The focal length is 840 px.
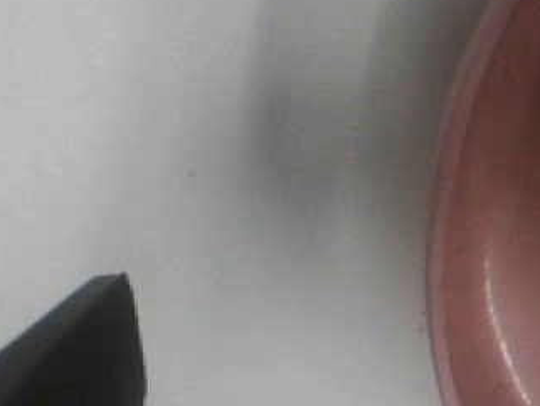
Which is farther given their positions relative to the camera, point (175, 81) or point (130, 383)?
point (175, 81)

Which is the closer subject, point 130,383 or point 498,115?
point 130,383

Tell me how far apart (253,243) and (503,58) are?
0.216 ft

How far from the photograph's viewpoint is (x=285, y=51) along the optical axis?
17.1 centimetres

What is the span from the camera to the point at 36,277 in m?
0.18

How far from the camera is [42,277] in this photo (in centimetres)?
18.4

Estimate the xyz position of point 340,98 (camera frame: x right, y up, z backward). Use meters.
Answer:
(0.015, 0.022, -0.174)

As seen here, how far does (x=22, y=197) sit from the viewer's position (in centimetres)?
17.8

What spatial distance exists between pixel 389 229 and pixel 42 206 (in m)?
0.07

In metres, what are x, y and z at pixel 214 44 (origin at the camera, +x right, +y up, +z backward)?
(-0.011, 0.032, -0.170)

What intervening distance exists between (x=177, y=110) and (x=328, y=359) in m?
0.07

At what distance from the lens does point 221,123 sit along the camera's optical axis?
0.574ft

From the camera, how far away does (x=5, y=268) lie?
0.599 ft

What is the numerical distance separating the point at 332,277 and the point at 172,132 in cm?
4.7

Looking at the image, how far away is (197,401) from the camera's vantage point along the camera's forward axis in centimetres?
19.4

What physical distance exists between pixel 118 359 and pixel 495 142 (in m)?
0.09

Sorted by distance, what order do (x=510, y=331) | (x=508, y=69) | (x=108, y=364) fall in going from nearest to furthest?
1. (x=108, y=364)
2. (x=508, y=69)
3. (x=510, y=331)

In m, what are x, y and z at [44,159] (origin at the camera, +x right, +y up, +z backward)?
(-0.045, 0.009, -0.176)

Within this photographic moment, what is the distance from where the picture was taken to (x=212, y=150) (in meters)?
0.18

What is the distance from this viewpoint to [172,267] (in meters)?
0.18

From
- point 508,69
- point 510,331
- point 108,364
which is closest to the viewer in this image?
point 108,364
